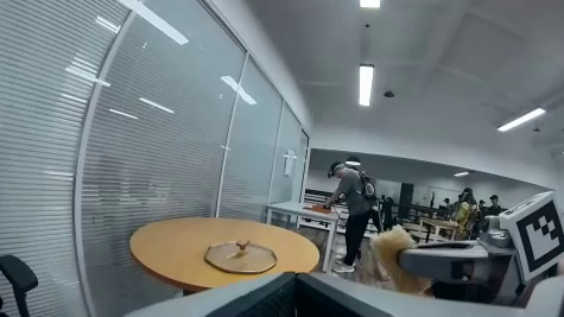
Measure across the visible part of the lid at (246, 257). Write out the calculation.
Real size ≈ 30.5 cm
Opposite edges: (204, 257), (276, 257)
Apparent size = 276 - 204 = 72 px
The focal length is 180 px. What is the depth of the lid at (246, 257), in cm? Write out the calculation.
Depth = focal length · real size / apparent size = 180 · 30.5 / 72 = 76.2 cm
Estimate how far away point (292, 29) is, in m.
2.434
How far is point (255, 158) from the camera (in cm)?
216.4
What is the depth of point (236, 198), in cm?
189.0
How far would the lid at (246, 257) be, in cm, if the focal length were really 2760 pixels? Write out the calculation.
Depth = focal length · real size / apparent size = 2760 · 30.5 / 72 = 1169.2 cm
